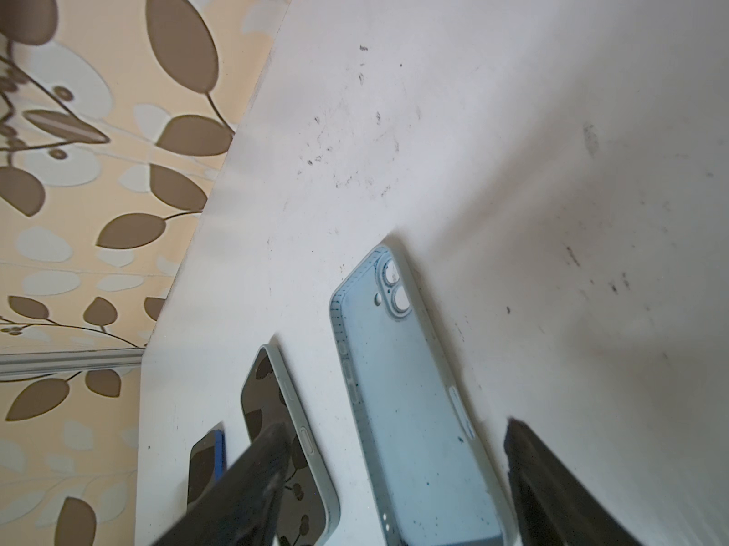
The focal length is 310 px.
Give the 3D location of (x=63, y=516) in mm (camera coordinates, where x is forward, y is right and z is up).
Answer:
(670, -586, -446)

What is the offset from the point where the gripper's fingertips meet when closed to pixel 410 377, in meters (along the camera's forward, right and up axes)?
(0.076, 0.017, -0.006)

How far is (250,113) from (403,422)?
0.424m

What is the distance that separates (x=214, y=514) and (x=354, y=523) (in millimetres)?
164

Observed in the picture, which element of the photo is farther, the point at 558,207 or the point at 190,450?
the point at 190,450

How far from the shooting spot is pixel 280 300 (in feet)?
0.988

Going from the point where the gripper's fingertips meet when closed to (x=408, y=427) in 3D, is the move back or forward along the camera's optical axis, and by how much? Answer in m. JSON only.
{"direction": "forward", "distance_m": 0.074}

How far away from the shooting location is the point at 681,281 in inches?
3.60

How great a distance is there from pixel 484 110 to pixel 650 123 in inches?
2.90

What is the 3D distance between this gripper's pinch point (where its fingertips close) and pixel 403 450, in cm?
8.7

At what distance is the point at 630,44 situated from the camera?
0.357 feet

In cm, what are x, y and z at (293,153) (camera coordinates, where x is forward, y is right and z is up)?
(31.7, -7.0, 11.4)

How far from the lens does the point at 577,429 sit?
10.9 centimetres

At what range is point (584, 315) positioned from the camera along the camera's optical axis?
0.365ft

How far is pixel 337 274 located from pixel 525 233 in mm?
142

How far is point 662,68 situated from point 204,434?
50.8cm

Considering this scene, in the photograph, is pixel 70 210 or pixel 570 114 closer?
pixel 570 114

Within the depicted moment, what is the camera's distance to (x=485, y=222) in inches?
5.81

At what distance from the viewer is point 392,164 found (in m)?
0.204

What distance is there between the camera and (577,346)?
0.112 meters

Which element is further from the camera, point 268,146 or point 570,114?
point 268,146

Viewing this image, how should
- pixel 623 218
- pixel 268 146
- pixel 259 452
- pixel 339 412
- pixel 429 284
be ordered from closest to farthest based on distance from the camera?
pixel 259 452
pixel 623 218
pixel 429 284
pixel 339 412
pixel 268 146

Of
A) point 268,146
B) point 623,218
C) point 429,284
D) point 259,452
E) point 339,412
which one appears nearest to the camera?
point 259,452

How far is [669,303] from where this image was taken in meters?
0.093

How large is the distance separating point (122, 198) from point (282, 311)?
40.0 centimetres

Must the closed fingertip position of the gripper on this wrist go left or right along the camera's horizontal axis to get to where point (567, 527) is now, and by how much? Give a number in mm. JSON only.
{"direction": "right", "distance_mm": 33}

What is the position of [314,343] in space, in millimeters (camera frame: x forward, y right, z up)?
(250, -38, -53)
